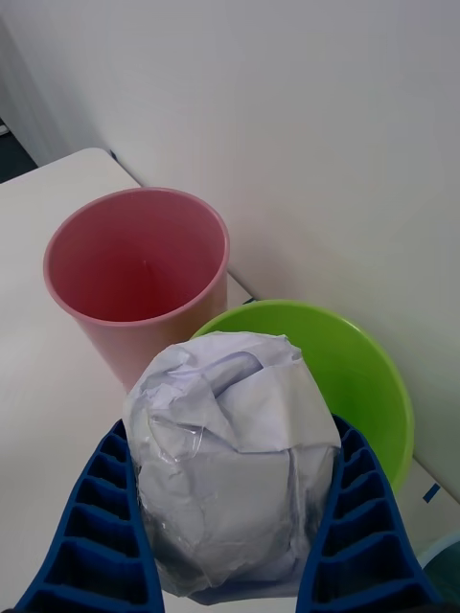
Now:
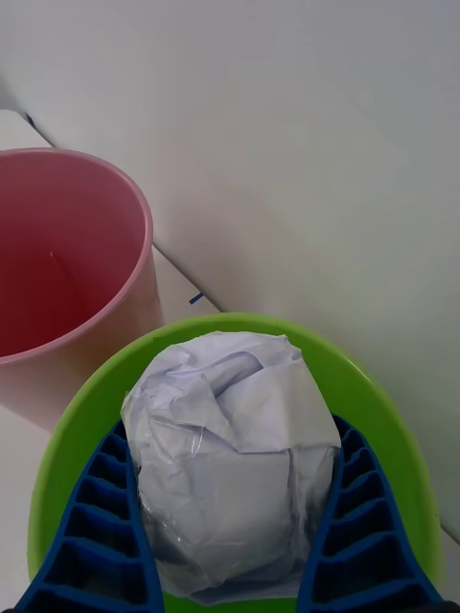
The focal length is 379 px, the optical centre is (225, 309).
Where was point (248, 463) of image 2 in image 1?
moved
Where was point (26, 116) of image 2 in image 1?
[110, 152]
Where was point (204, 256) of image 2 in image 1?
[258, 267]
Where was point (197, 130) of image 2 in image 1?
[259, 173]
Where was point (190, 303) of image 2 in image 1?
[243, 304]
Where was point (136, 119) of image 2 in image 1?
[210, 162]
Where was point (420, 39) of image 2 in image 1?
[407, 131]
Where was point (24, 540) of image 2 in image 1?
hidden
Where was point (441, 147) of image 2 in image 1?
[425, 194]
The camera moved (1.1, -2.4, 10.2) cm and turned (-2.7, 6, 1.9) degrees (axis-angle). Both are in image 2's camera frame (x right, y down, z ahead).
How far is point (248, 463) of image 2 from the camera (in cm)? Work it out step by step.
In image 1: it moved, so can't triangulate
Depth by eye ≈ 9.4 cm
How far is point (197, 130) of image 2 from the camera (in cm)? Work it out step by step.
In image 1: (259, 173)
Lens distortion: small
Without the rotation = (259, 173) rotated by (2.7, -6, -1.9) degrees = (215, 153)
Shift in y = 153 - 130 = 23 px
Pixels from centre = 153 - 309 = -156 px
Depth = (focal length * move down - pixels from centre * move ahead) / shift = (379 * (-2.4) - (-156) * 10.2) / 23 = (-909.6 - (-1591.2)) / 23 = 681.6 / 23 = 29.6 cm
